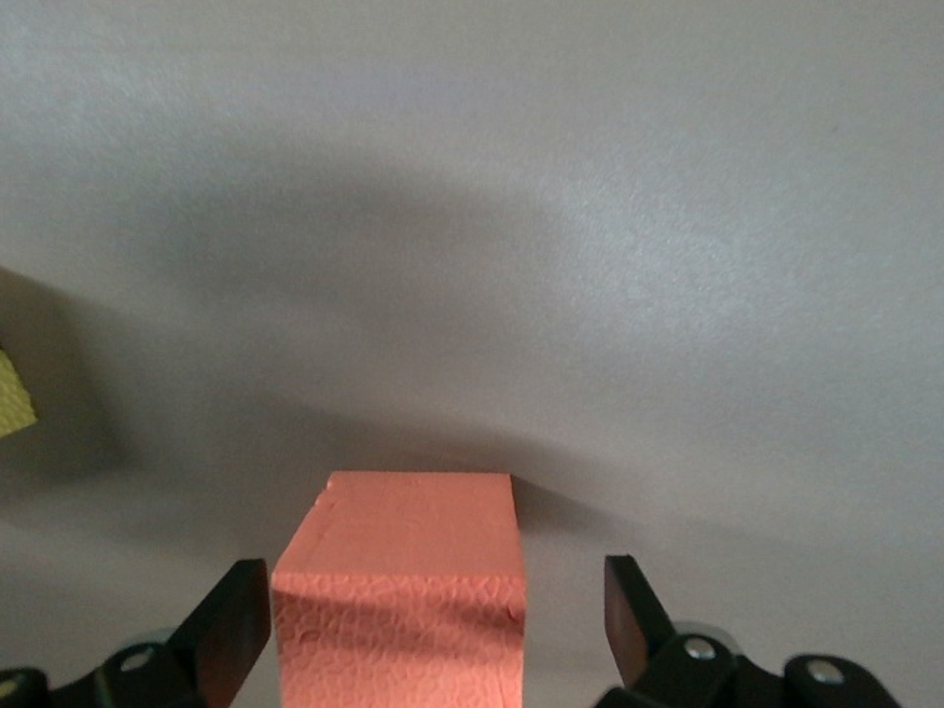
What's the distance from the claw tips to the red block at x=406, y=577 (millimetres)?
About 36 millimetres
